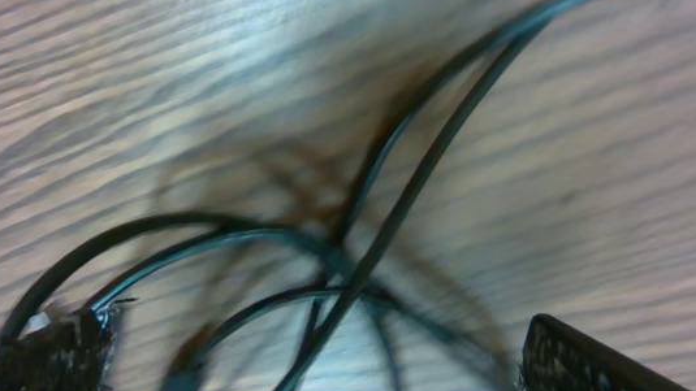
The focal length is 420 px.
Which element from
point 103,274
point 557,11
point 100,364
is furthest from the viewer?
point 103,274

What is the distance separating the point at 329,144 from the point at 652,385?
10.3 cm

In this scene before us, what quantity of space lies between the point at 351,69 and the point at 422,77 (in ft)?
0.075

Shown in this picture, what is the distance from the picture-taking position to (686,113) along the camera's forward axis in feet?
0.462

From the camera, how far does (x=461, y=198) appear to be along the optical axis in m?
0.150

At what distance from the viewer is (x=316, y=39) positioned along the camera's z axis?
0.132 m

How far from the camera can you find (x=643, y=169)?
147mm

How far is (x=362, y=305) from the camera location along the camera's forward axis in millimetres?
164

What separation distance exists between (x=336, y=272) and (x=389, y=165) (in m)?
0.045

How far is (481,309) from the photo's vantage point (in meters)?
0.165

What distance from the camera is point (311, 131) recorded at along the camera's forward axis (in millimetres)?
142

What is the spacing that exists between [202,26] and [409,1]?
0.066 meters

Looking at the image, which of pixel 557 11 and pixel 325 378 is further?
pixel 325 378

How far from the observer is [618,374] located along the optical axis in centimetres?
7.0

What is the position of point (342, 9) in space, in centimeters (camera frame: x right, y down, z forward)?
(-0.2, -5.8, 12.9)

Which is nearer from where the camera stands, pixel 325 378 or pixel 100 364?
pixel 100 364

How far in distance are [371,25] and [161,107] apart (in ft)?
0.245

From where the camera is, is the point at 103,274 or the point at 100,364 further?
the point at 103,274

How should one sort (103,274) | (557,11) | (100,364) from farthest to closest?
(103,274) > (557,11) > (100,364)

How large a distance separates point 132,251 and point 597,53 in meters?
0.174

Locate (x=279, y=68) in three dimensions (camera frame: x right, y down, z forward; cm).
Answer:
(-2.2, -4.1, 13.5)

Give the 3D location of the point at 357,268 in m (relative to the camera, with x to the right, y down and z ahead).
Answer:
(0.003, 0.027, 0.159)

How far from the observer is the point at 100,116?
13.9 centimetres
